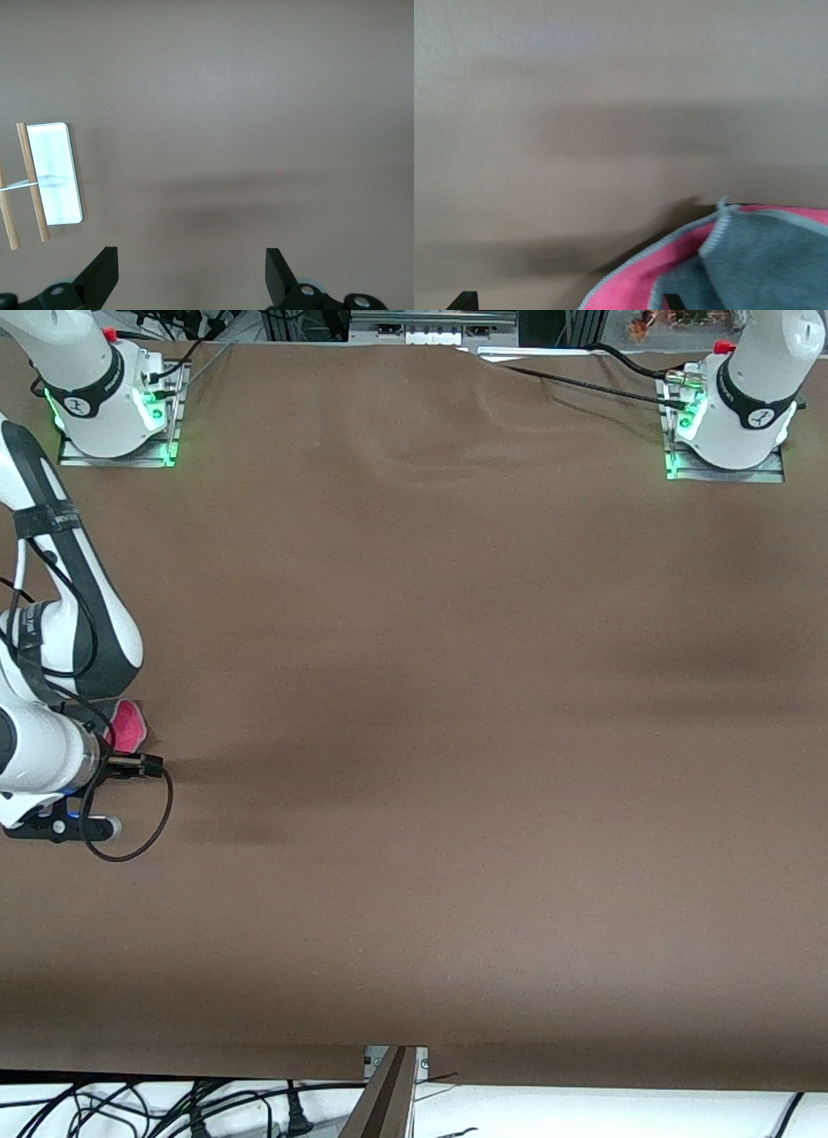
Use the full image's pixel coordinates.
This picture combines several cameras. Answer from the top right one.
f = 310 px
**Question:** Lateral shift needed to align the end effector with the towel located at x=738, y=273, in cm?
**Answer:** right: 10.4

**Question:** How deep is the towel located at x=738, y=273 relative to the fingertips, in the gripper's pointing direction, in cm? Digits only.
**Answer:** 3.4

